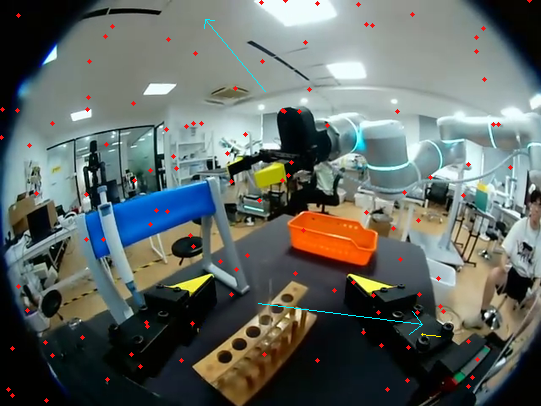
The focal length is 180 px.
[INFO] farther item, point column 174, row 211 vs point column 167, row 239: point column 167, row 239
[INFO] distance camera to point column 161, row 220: 26.3 cm
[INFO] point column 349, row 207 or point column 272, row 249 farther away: point column 349, row 207
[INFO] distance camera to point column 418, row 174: 30.5 cm
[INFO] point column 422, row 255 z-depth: 51.3 cm
